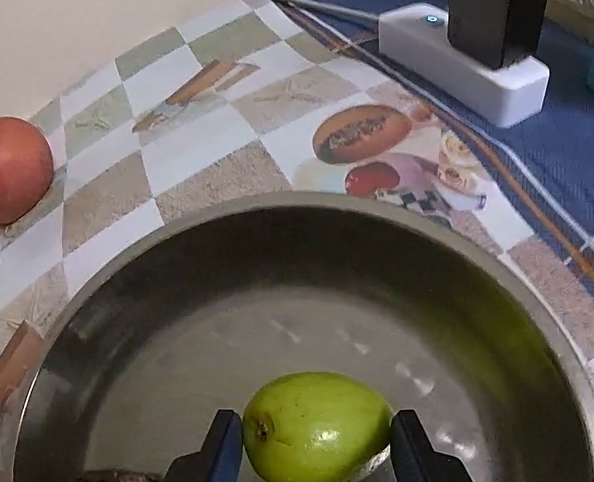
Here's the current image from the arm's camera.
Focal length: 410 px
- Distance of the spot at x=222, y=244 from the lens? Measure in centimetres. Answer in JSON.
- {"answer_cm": 17.4}
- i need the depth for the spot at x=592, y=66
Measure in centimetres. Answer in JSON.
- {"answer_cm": 20.5}
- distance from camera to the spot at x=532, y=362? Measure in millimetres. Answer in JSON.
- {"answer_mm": 117}
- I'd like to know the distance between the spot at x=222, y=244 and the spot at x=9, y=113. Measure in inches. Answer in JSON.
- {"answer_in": 13.9}
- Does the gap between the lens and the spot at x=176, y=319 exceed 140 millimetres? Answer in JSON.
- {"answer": true}
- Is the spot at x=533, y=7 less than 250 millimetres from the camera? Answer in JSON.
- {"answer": true}
